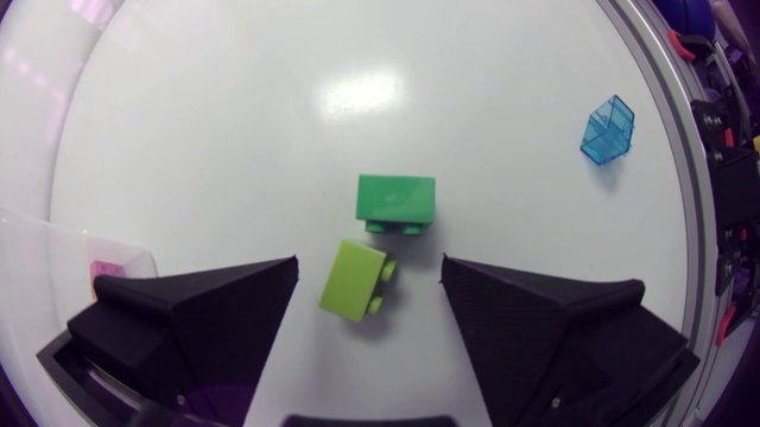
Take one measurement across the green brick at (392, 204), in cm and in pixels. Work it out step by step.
Real span ≈ 3.1 cm
Edge pixels: (356, 203), (434, 206)
Span in the image = √((434 − 356)² + (206 − 203)²) = 78 px
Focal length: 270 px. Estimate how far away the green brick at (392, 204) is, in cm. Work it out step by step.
Depth = focal length × real span / span in the image = 270 × 3.1 / 78 = 10.7 cm
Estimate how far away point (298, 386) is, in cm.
12.6
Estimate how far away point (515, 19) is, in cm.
14.9
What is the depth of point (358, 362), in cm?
12.5
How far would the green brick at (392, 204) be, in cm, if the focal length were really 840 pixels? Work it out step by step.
Depth = focal length × real span / span in the image = 840 × 3.1 / 78 = 33.4 cm
